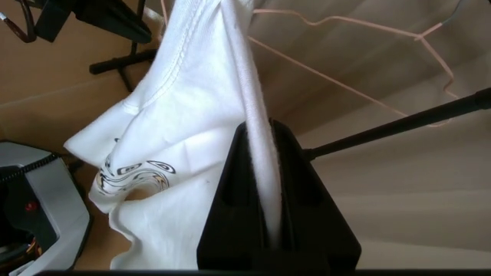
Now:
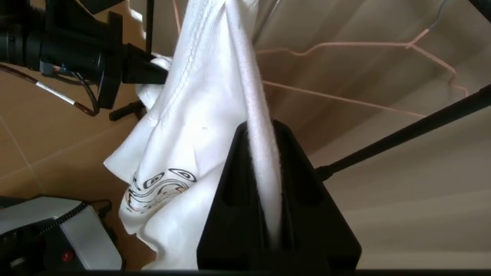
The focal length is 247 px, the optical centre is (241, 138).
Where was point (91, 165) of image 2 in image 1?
[65, 116]
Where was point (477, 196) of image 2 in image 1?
[440, 196]
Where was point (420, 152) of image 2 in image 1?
[399, 150]
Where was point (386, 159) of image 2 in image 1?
[365, 151]
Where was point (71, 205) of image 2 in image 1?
[39, 155]
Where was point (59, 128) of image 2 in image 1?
[31, 72]
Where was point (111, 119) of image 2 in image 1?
[91, 73]
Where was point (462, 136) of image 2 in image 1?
[440, 139]
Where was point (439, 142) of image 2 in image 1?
[419, 142]
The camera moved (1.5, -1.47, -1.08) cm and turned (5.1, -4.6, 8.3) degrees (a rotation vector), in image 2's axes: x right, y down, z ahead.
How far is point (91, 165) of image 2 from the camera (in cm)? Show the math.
Same point in image 1: (65, 116)
Lens distortion: small
Corrected for the turn = (65, 116) rotated by (-5.1, 4.6, -8.3) degrees = (94, 161)
Shift in y = 161 - 165 = -4 px, too small to triangulate
Depth ≈ 105.2 cm
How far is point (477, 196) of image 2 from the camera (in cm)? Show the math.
Same point in image 1: (440, 196)
Lens distortion: too large to triangulate
Depth ≈ 52.9 cm
